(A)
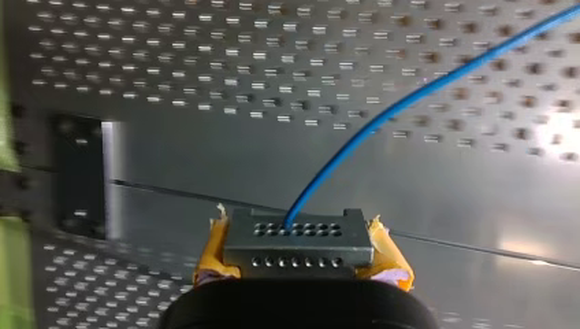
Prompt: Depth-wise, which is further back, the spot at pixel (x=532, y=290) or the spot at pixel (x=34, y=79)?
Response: The spot at pixel (x=34, y=79).

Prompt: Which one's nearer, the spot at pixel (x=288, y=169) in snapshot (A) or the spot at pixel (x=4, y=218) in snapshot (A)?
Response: The spot at pixel (x=288, y=169) in snapshot (A).

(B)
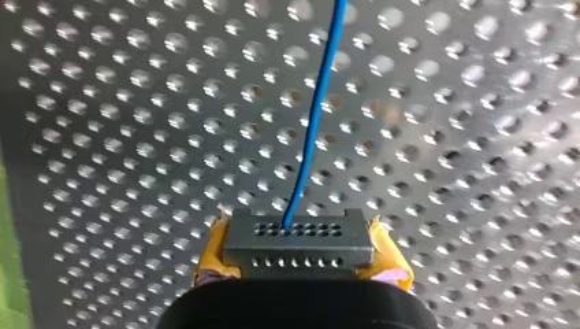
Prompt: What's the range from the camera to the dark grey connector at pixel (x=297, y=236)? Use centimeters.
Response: 11.9 cm.

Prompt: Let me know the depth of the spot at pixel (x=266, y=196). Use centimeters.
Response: 22.8 cm.

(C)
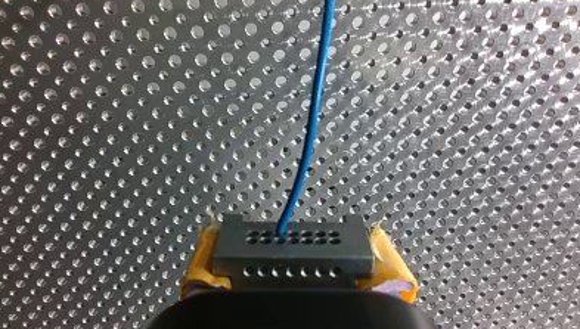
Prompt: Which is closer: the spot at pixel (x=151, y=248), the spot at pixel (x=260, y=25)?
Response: The spot at pixel (x=260, y=25).

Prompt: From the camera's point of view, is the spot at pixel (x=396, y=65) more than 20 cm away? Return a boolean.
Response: True

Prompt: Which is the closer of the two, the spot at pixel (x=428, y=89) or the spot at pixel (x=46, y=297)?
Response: The spot at pixel (x=428, y=89).

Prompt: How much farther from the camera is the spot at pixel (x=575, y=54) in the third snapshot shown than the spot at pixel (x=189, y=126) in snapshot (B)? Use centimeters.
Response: 13.5 cm.

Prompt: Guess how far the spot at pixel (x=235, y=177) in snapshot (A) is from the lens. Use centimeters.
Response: 30.7 cm.

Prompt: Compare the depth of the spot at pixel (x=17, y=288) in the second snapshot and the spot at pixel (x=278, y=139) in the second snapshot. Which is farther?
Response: The spot at pixel (x=17, y=288) in the second snapshot.

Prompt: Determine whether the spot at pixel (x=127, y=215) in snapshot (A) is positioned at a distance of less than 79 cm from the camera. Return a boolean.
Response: True

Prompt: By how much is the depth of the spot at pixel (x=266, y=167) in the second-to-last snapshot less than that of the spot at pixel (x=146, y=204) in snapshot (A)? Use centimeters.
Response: 10.8 cm.

